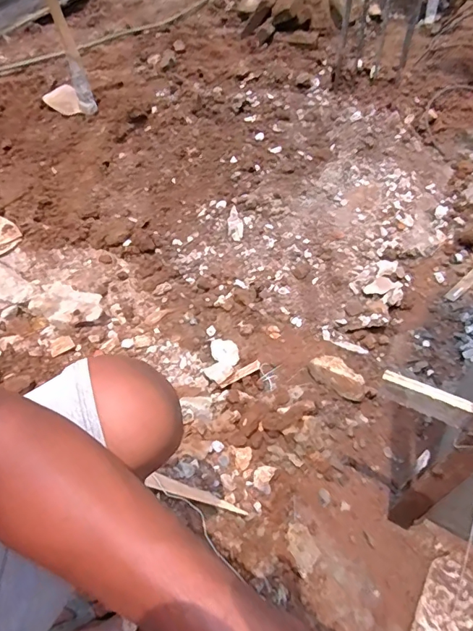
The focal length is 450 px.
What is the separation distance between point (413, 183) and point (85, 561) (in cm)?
139.6

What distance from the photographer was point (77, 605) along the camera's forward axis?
1.950 ft

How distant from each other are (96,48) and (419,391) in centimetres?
217.9

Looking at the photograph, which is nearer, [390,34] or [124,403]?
[124,403]

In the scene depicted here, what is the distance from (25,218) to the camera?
1.319m

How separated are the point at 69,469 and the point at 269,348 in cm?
78.2

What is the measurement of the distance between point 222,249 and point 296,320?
0.301 meters

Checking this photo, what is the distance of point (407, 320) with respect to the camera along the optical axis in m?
1.126

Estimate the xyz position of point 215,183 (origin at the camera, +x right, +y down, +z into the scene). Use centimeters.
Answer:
(-6.6, -40.8, 137.9)

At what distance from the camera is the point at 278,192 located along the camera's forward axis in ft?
4.445

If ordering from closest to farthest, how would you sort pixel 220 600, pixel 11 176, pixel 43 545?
pixel 220 600 → pixel 43 545 → pixel 11 176

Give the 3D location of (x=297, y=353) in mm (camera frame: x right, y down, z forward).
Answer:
(140, 87, 1022)

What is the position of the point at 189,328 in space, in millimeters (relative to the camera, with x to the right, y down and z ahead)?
(-114, 31, 1077)

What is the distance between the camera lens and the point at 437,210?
1.346 meters

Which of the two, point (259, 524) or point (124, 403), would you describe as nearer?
point (124, 403)

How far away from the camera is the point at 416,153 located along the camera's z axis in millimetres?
1445

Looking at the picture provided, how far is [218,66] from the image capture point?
1.798 m

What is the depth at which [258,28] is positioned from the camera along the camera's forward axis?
2.011m

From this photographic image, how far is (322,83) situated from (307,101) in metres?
0.104

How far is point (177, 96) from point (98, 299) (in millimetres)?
929

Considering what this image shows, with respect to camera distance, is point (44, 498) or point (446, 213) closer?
point (44, 498)

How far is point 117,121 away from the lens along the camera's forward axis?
155.9cm

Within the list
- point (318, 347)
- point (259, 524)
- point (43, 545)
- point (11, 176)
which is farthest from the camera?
point (11, 176)
